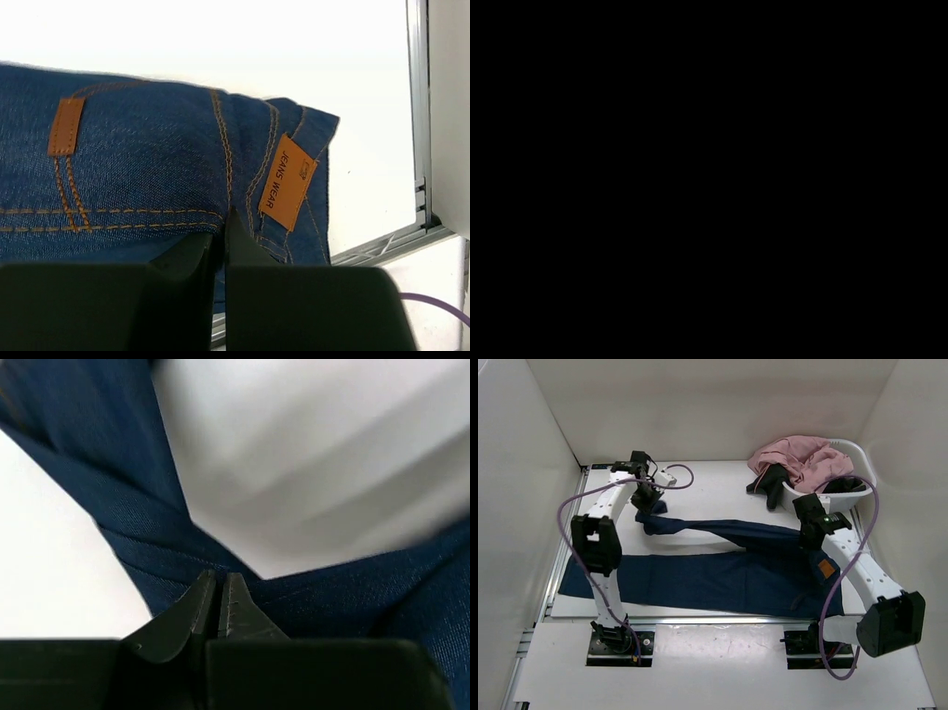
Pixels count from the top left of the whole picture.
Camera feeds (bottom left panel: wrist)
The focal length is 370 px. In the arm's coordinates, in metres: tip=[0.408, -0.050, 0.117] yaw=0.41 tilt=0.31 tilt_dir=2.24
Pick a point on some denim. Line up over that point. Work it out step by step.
Denim: at (112, 452)
Where the gripper would land: (240, 477)
Error right in the image ~ -0.075 m
Error up in the image ~ 0.021 m
Image right, in the arm's axes = (cos(yaw), sin(yaw)) = (cos(0.41), sin(0.41)) = (0.917, 0.399)
Image up, in the arm's axes = (-sin(yaw), cos(yaw)) = (-0.399, 0.917)
Move = error right * image right + error up * image up = -0.075 * (0.917, 0.399) + 0.021 * (-0.399, 0.917) = (-0.077, -0.011) m
Goal = tip + move = (0.408, -0.050) + (-0.077, -0.011) = (0.331, -0.061) m
Distance to move = sqrt((-0.077)**2 + (-0.011)**2) = 0.078 m
Already lined up (within 0.02 m)? 0.078 >= 0.02, so no
